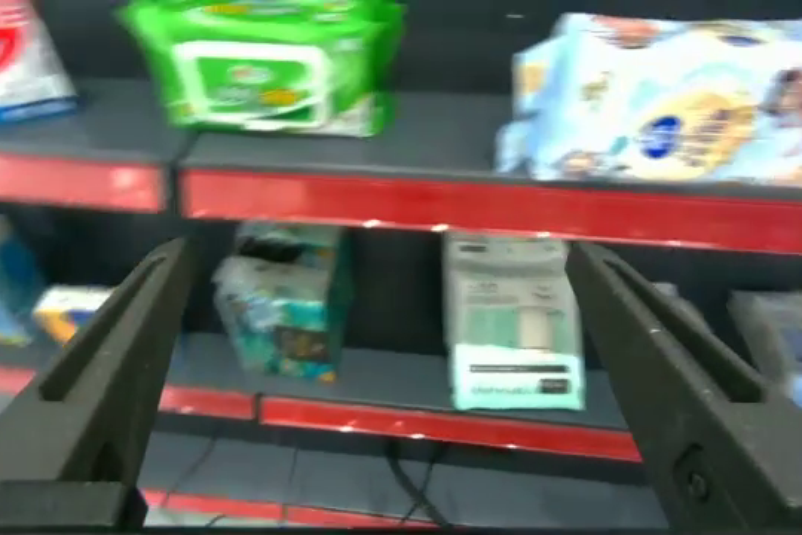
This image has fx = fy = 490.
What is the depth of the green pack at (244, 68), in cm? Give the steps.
Real size ≈ 18.7 cm
Endpoints: (152, 68), (385, 68)
Size in the image = 385 - 152 = 233 px
Distance = focal length * real size / size in the image = 490 * 18.7 / 233 = 39.3 cm
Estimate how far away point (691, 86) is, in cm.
31.4
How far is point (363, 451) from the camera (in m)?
0.97
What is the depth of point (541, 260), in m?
0.68
